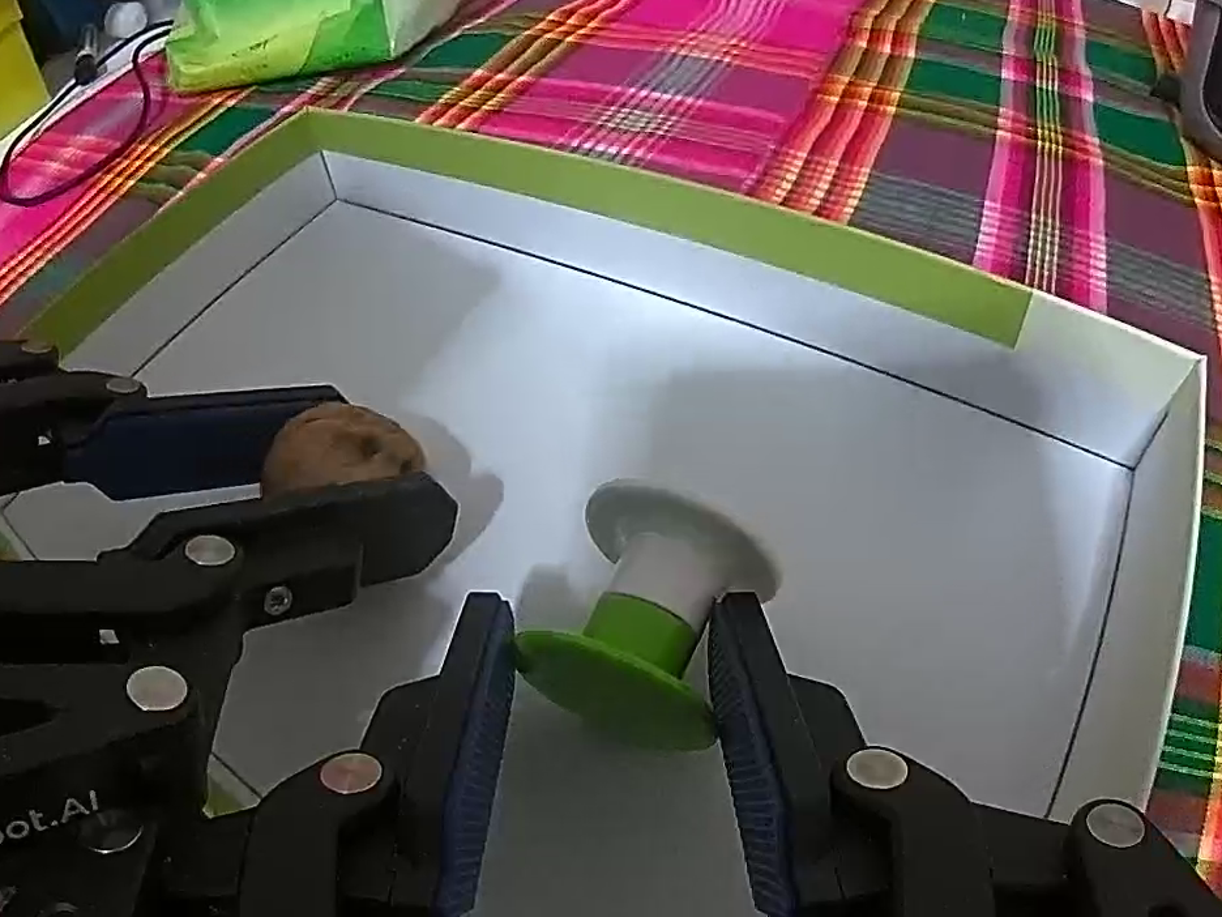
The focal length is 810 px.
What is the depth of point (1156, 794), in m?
0.10
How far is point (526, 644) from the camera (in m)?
0.11
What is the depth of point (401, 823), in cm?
7.3
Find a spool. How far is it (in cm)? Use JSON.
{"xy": [676, 551], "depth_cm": 12.0}
